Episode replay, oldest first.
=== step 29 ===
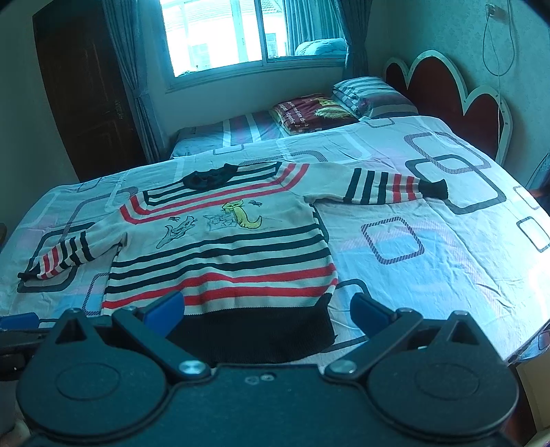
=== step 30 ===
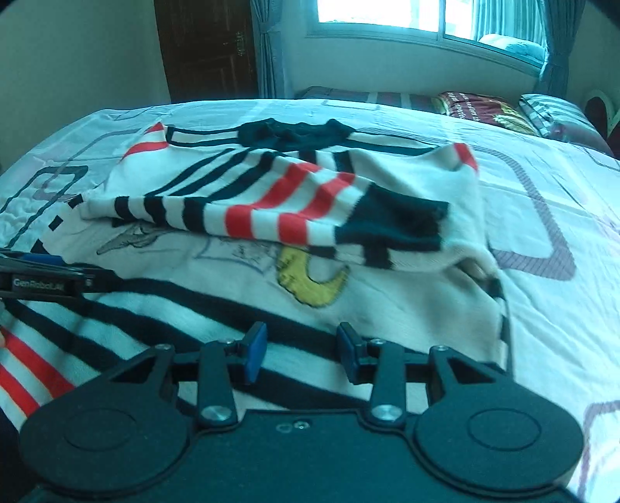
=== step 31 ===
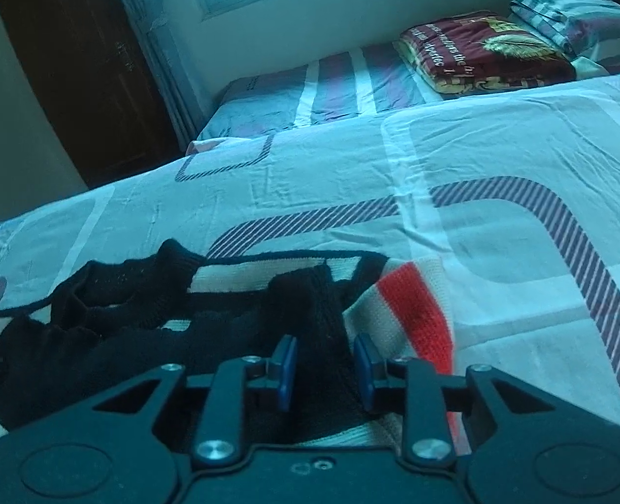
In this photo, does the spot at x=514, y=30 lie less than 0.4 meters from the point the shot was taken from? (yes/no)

No

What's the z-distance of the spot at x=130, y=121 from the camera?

Roughly 1.81 meters

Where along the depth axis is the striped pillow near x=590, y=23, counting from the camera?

Roughly 0.74 meters

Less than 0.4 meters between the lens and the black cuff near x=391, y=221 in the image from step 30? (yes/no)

Yes

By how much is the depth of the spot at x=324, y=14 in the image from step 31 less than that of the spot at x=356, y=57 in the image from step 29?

0.36 meters

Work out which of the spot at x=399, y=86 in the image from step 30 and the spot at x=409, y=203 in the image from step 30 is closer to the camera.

The spot at x=409, y=203 in the image from step 30

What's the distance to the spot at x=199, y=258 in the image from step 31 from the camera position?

Roughly 0.25 meters

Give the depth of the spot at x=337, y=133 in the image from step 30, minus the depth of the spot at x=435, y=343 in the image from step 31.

0.22 meters

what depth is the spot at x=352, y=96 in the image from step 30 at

Roughly 1.50 meters

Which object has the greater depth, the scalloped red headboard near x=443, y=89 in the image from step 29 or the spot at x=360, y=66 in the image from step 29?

The spot at x=360, y=66 in the image from step 29

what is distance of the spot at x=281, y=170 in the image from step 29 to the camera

Roughly 0.65 meters

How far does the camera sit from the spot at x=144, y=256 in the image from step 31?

Roughly 0.29 meters

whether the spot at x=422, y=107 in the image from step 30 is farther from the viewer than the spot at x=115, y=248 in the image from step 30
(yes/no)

Yes

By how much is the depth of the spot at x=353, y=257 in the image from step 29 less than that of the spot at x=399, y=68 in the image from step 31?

0.81 meters

